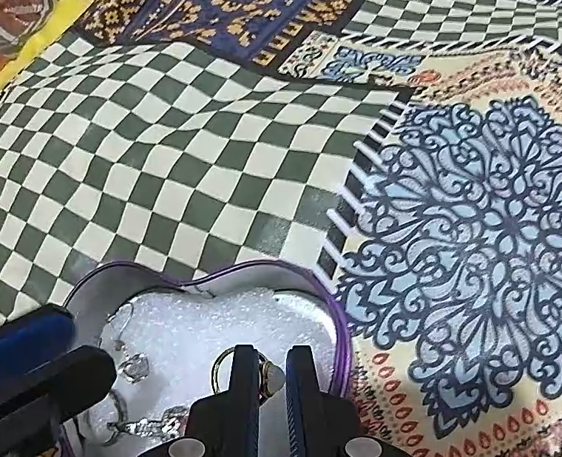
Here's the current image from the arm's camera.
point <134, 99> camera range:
219 mm.
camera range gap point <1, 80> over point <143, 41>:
71 mm.
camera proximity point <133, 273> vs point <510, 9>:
Point <133, 273>.
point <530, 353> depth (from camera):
130 mm.
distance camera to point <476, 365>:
136 mm.
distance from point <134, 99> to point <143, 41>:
69 mm.
